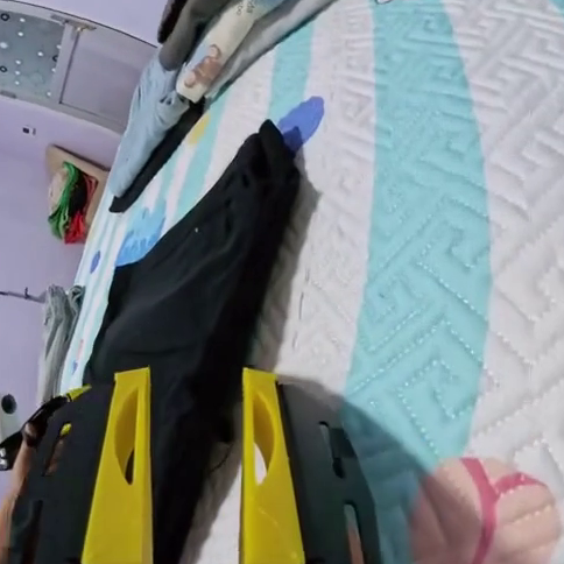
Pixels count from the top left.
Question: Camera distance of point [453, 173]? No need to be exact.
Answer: About 14cm.

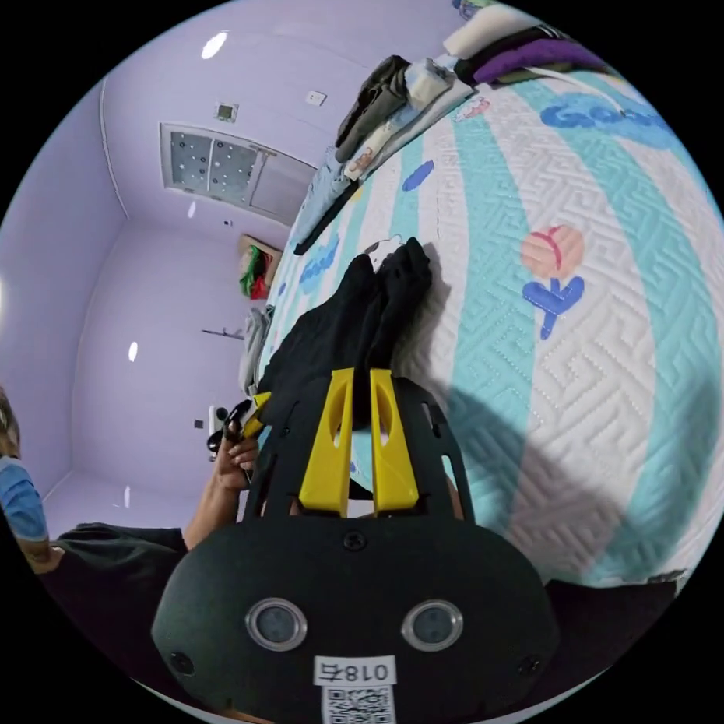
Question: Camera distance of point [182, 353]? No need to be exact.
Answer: About 199cm.

